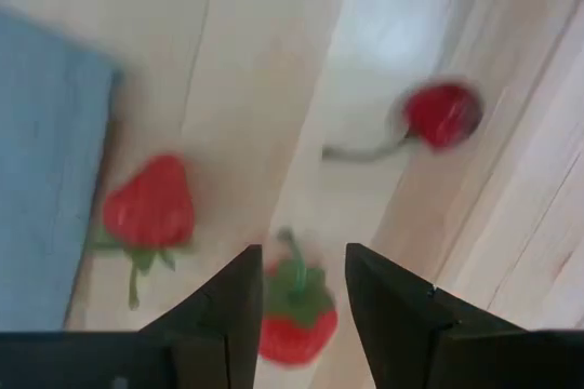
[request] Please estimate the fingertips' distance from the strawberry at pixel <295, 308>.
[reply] 3.6 cm
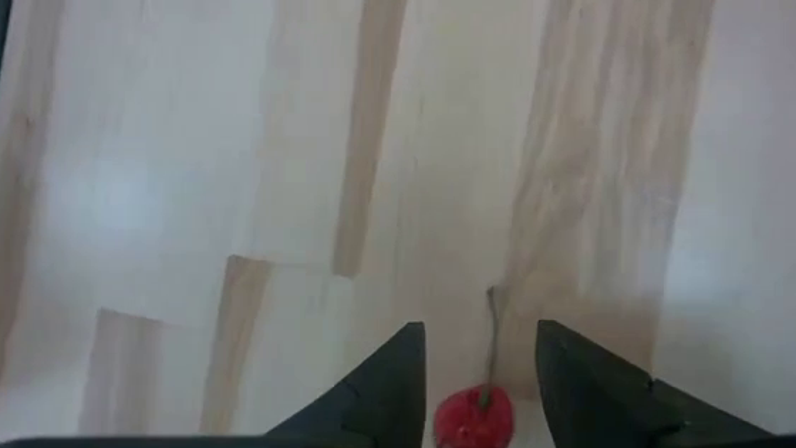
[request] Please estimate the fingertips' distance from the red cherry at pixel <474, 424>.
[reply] 2.5 cm
